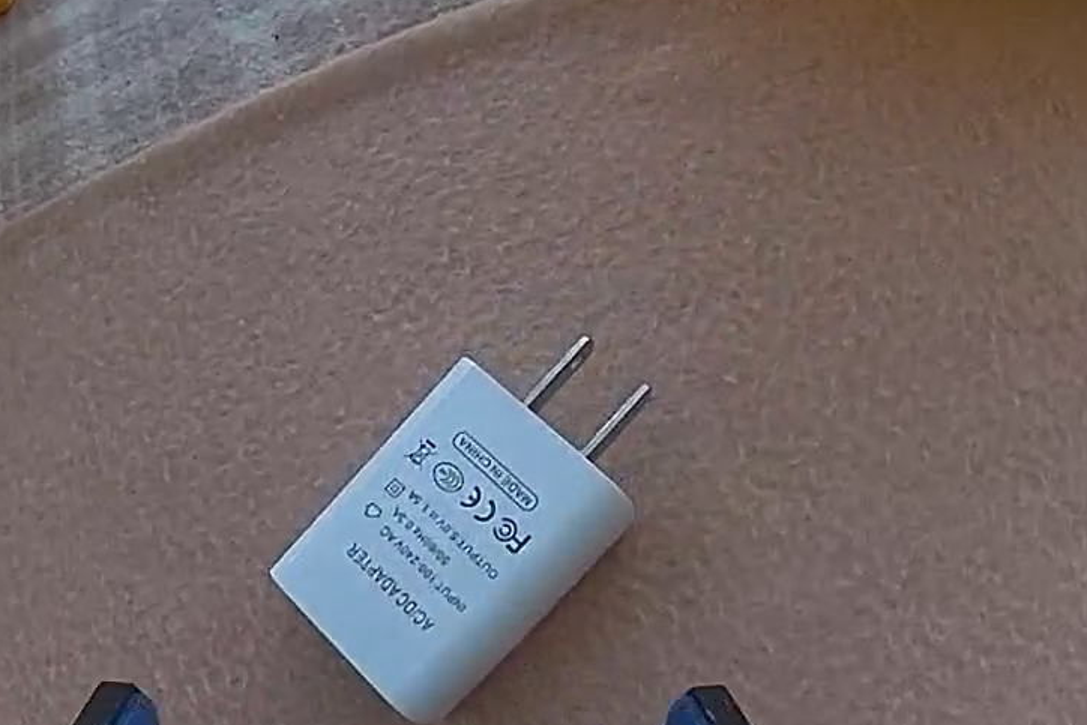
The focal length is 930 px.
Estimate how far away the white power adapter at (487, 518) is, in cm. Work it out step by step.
Actual size ≈ 3.6 cm
Endpoints: (394, 431), (567, 593)
Size in the image = √((567 − 394)² + (593 − 431)²) = 237 px
Depth = focal length × actual size ÷ size in the image = 930 × 3.6 ÷ 237 = 14.1 cm
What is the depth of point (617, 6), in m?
0.179
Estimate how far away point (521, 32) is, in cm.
18.2
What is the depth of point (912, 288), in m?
0.147
